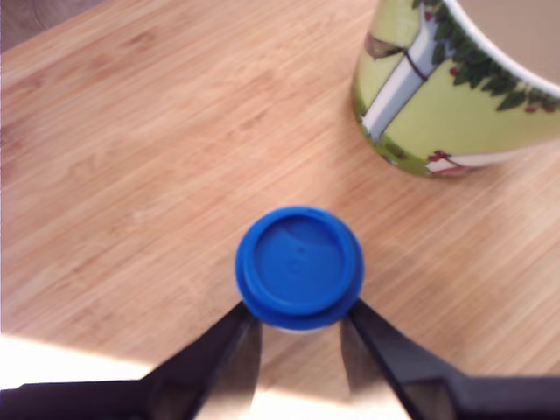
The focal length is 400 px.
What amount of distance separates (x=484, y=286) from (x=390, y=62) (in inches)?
3.82

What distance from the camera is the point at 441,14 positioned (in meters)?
0.090

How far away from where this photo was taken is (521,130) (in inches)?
4.09

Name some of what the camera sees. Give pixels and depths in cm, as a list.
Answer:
- blue coffee capsule (299, 267): 9.9 cm
- wooden table (131, 174): 15.1 cm
- green coffee cup (455, 96): 10.3 cm

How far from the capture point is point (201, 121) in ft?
0.518

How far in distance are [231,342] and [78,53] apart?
5.17 inches

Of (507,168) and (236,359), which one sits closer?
(236,359)

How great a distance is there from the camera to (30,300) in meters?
0.138

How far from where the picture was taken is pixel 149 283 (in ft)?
0.472

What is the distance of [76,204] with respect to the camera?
146 mm

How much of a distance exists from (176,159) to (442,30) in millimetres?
102

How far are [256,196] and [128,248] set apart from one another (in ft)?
0.168

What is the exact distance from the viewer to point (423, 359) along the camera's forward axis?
8.4 centimetres

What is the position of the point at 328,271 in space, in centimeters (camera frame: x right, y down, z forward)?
(1.1, 1.6, 9.8)

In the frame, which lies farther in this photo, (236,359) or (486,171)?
(486,171)

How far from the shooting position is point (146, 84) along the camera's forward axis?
6.22 inches

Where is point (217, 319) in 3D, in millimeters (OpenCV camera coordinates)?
(-24, 41, 145)
